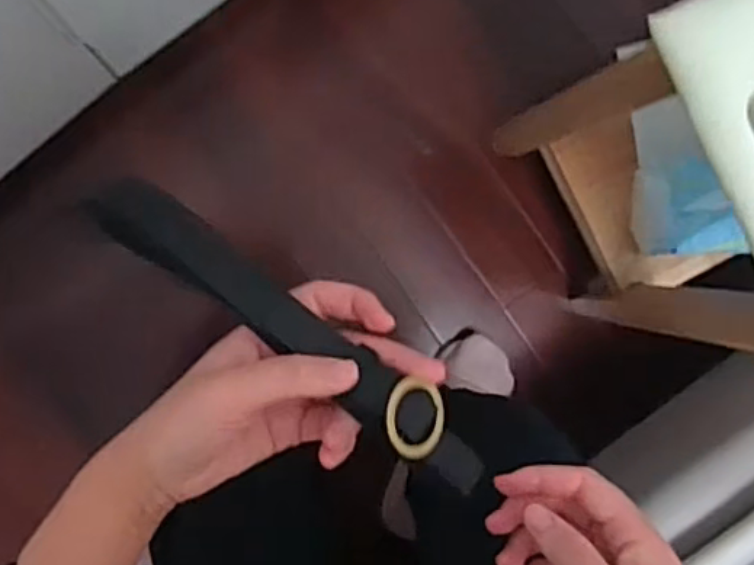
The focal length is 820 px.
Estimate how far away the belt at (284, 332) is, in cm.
41.0
